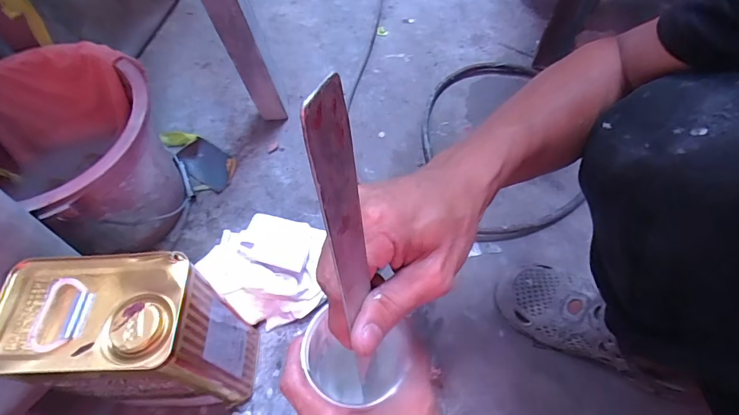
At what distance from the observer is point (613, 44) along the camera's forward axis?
0.324 m

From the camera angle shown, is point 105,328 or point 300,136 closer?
point 105,328

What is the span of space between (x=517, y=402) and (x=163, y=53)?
100.2cm

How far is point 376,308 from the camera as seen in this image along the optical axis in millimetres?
220

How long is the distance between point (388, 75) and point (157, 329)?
0.682 metres

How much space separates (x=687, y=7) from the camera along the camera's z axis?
25.5cm

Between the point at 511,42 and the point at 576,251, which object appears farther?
the point at 511,42

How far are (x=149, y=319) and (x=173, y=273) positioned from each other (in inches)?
1.70

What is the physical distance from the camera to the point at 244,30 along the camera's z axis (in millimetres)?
650

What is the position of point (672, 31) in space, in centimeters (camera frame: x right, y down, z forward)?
(19.1, -11.1, 26.2)

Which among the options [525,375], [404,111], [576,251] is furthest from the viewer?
[404,111]

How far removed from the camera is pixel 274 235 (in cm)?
63.3

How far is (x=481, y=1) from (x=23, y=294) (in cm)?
105.0

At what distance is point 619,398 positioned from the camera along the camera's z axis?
544 mm

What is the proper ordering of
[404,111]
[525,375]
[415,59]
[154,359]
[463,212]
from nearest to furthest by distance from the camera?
[463,212] → [154,359] → [525,375] → [404,111] → [415,59]

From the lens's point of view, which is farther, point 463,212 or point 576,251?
point 576,251

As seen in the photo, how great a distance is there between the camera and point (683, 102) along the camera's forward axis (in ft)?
0.805

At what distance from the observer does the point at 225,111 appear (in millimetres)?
861

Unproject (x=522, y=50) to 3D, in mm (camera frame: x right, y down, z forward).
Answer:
(338, -349, 924)

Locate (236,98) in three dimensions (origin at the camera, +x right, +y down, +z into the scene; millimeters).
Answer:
(-279, -227, 871)

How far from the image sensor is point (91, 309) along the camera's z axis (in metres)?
0.373

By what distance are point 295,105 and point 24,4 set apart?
17.32 inches

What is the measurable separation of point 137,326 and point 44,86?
48.9cm
